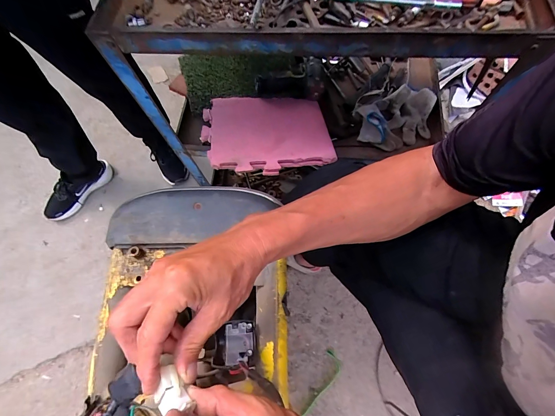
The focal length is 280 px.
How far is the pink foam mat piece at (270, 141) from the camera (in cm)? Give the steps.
Endpoints: (201, 139), (332, 141)
Actual span: about 31.2 cm
Apparent span = sqrt((332 - 201)^2 + (141 - 139)^2) = 131 px
Distance = focal length * actual span / apparent span = 280 * 31.2 / 131 = 66.7 cm
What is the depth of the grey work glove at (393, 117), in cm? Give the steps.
Endpoints: (353, 111), (432, 111)
Actual span: about 19.3 cm
Apparent span = 432 - 353 = 79 px
Distance = focal length * actual span / apparent span = 280 * 19.3 / 79 = 68.4 cm
